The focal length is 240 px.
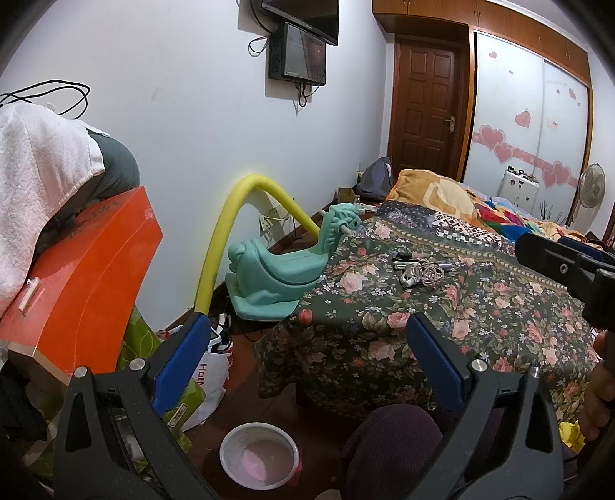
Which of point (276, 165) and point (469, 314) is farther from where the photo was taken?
point (276, 165)

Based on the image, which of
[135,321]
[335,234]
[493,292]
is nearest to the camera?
[135,321]

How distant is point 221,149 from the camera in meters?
0.806

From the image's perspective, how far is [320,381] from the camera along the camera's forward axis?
429mm

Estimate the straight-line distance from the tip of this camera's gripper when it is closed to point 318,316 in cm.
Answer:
27.1

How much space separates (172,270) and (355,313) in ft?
2.273

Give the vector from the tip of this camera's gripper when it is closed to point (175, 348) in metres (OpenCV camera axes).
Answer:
(-0.052, 0.006, -0.053)

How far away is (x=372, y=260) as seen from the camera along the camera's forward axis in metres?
0.518

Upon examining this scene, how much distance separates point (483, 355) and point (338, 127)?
1683 mm

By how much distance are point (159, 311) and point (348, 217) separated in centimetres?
83.1

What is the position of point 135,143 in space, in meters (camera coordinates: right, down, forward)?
(-0.499, -0.302, 0.501)

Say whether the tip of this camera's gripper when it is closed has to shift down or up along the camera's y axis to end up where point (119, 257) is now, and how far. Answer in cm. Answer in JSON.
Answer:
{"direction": "up", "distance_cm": 2.4}

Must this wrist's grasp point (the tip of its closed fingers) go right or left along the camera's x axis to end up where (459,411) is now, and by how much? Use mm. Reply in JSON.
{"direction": "right", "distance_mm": 52}

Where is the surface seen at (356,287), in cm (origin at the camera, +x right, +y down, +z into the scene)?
(9.7, 7.9, 45.8)

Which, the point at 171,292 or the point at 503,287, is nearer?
the point at 503,287

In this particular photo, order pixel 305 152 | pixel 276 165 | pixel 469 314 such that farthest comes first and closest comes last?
pixel 305 152 → pixel 276 165 → pixel 469 314

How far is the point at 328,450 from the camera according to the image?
1.715ft

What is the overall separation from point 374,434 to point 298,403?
0.498 metres

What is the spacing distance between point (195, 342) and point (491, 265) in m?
0.718

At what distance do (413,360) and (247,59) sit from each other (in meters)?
1.102

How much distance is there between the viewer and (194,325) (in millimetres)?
96

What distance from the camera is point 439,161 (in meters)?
2.459

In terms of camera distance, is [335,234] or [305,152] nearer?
[335,234]

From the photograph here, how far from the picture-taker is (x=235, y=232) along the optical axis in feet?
3.313

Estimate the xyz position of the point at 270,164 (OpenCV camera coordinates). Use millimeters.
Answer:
(-180, -404, 1094)

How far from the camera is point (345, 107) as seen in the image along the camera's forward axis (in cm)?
159.2

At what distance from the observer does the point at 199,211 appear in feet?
2.669
